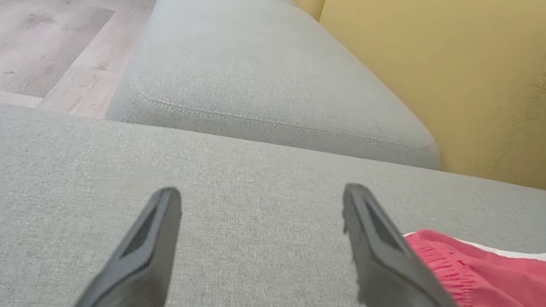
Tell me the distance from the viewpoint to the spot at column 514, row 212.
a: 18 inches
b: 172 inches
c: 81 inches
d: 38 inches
a
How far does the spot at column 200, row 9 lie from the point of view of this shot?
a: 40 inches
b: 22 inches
a
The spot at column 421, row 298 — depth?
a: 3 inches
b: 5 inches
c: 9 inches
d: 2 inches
a
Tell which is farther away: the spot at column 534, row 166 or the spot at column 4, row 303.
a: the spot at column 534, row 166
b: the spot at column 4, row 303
a
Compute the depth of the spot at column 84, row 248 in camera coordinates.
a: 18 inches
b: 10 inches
b
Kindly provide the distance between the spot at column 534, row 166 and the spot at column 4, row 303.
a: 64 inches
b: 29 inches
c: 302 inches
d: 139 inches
b
